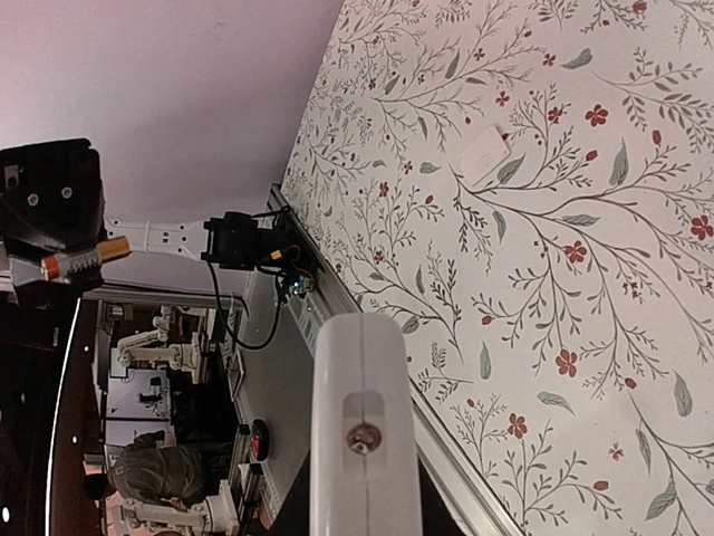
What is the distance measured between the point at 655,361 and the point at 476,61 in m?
0.291

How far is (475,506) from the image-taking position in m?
0.265

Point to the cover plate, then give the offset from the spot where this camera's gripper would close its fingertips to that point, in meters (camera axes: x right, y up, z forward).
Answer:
(488, 149), offset (0.107, 0.151, 0.203)

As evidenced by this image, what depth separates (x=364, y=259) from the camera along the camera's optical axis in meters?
0.450

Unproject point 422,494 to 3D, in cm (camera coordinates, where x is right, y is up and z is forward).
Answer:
(1.3, -4.7, 6.8)

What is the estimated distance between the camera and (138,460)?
82.38 inches

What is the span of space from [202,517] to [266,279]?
0.696 m

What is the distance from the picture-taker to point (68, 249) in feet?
0.437

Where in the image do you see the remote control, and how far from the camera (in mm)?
(363,414), 57 mm

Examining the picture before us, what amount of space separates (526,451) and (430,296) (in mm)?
164

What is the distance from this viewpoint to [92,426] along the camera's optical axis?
370.7cm

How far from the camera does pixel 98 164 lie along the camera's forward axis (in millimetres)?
189

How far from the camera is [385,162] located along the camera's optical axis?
43.1 cm

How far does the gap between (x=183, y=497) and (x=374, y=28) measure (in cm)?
276.6

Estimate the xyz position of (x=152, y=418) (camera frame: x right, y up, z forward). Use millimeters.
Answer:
(-2214, -1622, 3452)

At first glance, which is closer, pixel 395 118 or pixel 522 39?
pixel 522 39

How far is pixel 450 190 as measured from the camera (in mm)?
337

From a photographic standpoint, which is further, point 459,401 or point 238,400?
point 238,400

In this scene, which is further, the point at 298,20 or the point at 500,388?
the point at 298,20
